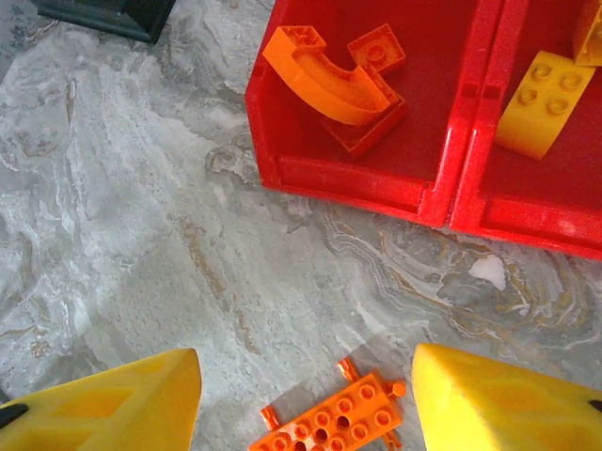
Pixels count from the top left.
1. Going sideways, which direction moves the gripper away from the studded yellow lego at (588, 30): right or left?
Left
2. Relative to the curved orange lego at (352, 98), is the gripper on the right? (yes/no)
No
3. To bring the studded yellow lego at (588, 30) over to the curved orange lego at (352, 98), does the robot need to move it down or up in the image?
Down
